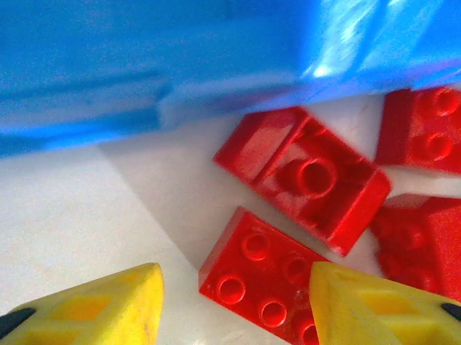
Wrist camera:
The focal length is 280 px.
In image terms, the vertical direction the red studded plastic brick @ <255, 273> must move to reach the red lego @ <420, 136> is up.
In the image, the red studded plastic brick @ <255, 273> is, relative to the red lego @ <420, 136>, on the left.
